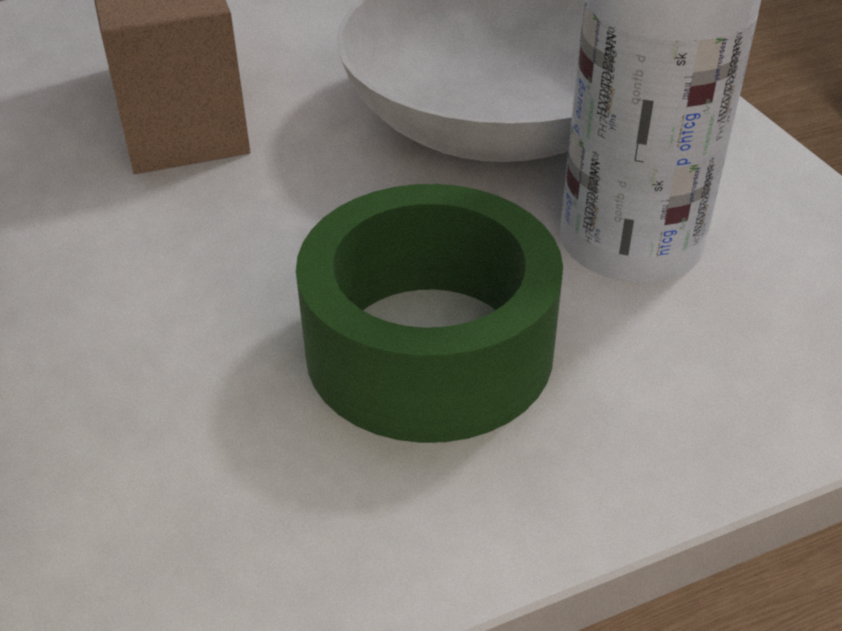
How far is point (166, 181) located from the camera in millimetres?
536

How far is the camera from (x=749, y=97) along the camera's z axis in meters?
2.13

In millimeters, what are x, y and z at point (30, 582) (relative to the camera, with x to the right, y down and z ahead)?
(-135, 92, 361)

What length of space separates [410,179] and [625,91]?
0.15m

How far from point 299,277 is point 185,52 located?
0.16 meters

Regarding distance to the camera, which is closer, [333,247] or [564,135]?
[333,247]

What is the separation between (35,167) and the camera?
546 millimetres

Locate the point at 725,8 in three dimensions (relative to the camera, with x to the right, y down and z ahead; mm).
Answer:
(113, -114, 387)

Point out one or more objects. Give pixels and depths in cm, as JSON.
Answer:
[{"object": "box", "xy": [174, 80], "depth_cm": 51.2}, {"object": "bowl", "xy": [468, 72], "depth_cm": 60.5}]

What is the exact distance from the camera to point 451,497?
1.266ft

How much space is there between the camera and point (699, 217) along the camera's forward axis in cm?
45.9

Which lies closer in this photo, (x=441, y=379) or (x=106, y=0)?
(x=441, y=379)

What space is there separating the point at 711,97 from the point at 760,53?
6.599 feet

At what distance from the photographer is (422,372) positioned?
1.243 feet

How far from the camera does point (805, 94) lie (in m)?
2.14

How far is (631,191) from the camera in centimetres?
44.3

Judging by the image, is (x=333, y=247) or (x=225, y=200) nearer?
(x=333, y=247)

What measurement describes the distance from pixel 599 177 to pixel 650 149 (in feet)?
0.09
